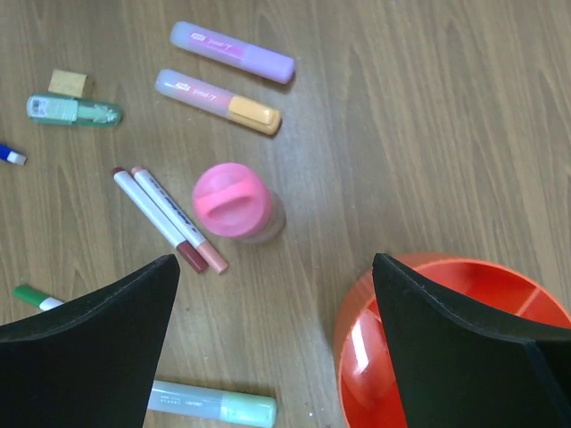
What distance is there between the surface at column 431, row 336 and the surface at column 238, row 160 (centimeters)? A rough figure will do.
26 cm
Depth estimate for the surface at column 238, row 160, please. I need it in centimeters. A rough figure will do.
32 cm
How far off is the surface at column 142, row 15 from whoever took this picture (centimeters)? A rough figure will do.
33 cm
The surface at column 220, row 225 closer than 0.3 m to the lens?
Yes
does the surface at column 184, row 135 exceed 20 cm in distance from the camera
Yes
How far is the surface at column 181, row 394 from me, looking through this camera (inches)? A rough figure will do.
12 in
